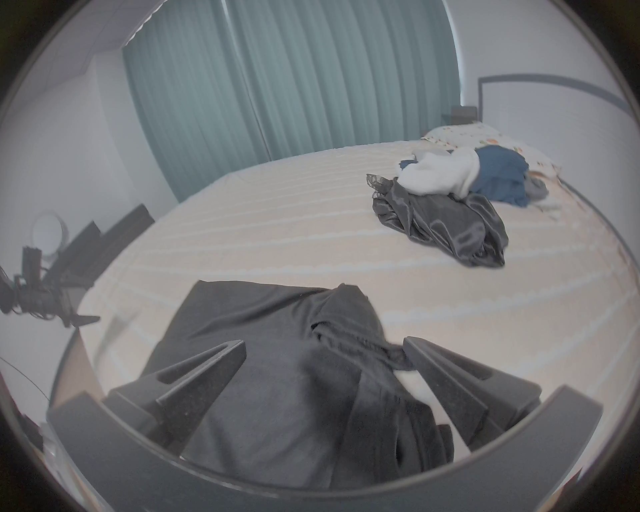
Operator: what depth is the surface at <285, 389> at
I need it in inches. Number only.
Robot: 4.9
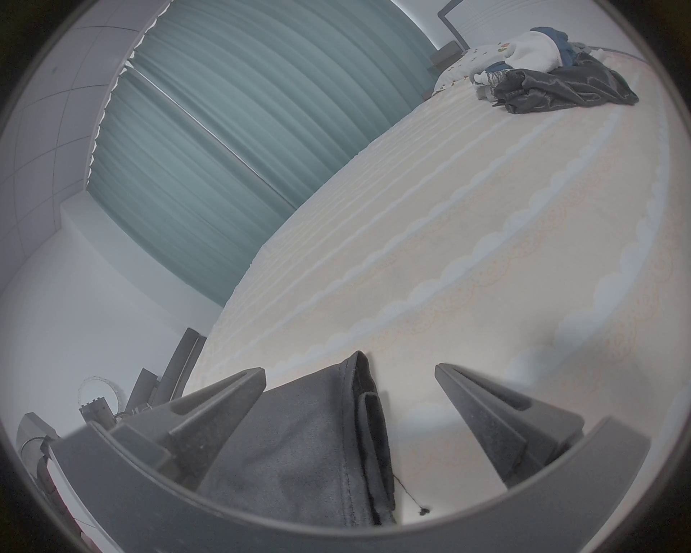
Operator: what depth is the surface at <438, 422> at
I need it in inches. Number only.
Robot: 2.8
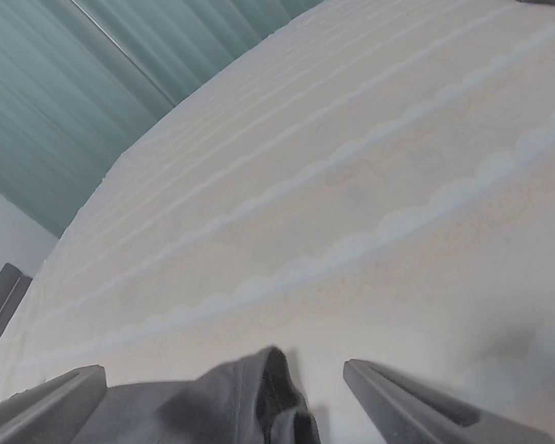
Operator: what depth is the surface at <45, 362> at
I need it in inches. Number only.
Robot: 8.3
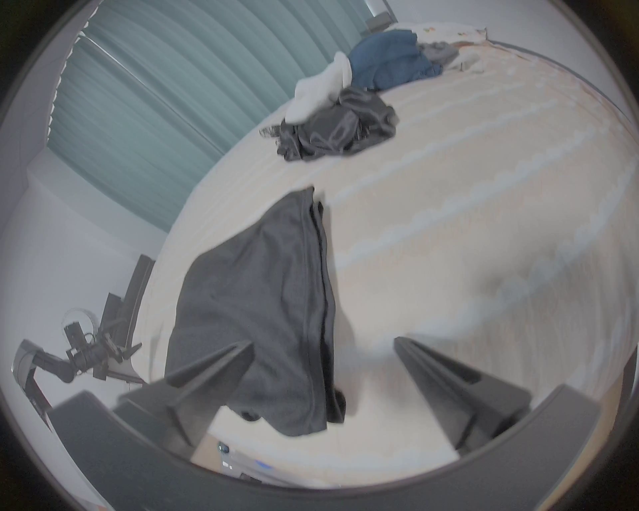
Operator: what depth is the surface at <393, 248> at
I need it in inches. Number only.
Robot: 5.0
